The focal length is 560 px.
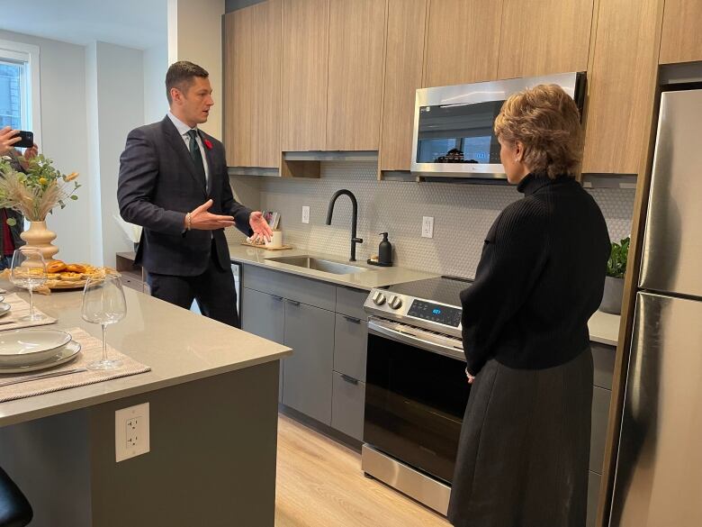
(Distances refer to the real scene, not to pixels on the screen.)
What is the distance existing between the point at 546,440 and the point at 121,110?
5.38 meters

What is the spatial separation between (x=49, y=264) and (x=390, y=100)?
1.74 metres

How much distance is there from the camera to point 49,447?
1375 millimetres

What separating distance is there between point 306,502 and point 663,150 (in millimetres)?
1898

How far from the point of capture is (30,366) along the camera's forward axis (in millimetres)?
1241

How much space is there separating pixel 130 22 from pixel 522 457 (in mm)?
4675

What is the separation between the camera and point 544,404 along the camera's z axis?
5.03ft

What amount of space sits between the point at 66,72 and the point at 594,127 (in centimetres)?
523

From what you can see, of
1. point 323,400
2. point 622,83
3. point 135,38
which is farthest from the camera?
point 135,38

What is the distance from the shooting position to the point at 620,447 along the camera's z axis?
184 centimetres

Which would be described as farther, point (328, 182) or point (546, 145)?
point (328, 182)

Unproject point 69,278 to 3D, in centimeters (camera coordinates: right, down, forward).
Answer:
(-106, 6, 210)

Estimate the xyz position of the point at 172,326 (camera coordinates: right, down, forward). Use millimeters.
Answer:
(-544, 192, 1698)

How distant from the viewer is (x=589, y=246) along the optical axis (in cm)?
147

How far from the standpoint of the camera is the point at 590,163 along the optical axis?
213 cm

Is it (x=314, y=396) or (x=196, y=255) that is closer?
(x=196, y=255)

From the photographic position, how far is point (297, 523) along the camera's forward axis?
7.27 feet

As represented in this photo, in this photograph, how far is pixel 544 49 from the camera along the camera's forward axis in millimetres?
2213

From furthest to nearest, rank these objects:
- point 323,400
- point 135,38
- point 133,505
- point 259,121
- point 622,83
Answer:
1. point 135,38
2. point 259,121
3. point 323,400
4. point 622,83
5. point 133,505

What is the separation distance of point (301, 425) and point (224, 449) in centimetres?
174

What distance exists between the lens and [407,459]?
8.05 feet

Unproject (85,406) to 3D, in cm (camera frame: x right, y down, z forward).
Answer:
(-54, 29, 114)

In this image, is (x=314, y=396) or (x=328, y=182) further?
(x=328, y=182)
